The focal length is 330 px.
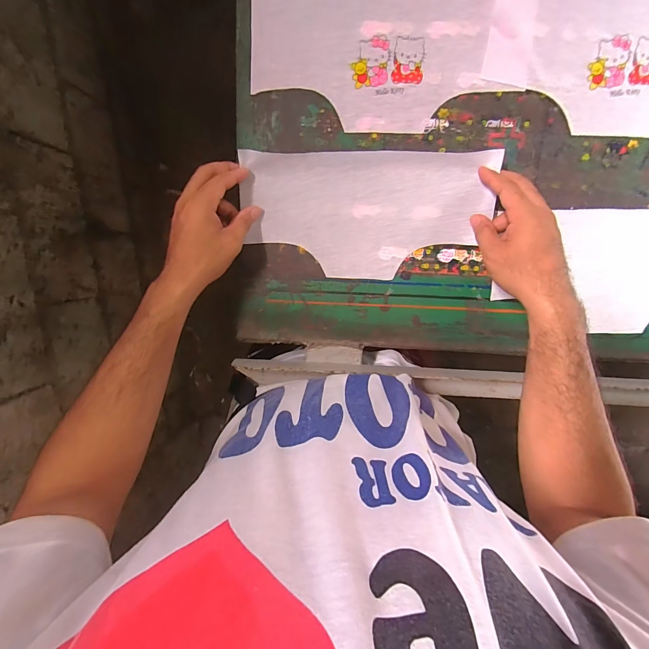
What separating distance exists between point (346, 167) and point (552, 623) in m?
0.427

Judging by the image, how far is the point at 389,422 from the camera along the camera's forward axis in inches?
12.82

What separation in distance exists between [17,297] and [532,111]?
3.449 ft

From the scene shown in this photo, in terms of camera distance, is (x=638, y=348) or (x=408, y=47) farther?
(x=638, y=348)

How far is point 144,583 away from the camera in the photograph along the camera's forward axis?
0.611 feet

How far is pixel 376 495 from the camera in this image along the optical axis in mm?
240

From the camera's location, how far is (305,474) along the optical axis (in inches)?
10.27

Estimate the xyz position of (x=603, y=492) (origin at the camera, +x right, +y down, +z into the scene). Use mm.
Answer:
(259, 157, 309)

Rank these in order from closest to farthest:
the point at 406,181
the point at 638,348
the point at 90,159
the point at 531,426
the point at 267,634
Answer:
the point at 267,634 < the point at 531,426 < the point at 406,181 < the point at 638,348 < the point at 90,159

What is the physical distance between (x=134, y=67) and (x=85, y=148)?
22.09 inches

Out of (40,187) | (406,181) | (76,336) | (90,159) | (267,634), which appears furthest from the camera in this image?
(90,159)

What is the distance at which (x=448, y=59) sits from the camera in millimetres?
393

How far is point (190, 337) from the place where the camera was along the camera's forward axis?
1499mm

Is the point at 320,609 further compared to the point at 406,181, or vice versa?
the point at 406,181

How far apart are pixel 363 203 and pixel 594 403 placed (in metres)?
0.329

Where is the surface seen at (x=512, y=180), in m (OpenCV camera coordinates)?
(0.205, -0.157, 0.362)

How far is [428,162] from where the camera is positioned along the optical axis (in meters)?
0.399

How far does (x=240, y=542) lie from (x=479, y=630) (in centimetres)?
13.3

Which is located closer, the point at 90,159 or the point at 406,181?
the point at 406,181

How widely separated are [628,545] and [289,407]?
0.300 metres

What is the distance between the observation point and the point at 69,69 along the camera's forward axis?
3.251ft

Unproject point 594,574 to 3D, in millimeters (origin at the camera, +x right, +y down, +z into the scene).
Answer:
(200, 185, 246)

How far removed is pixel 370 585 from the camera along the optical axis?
0.180 metres
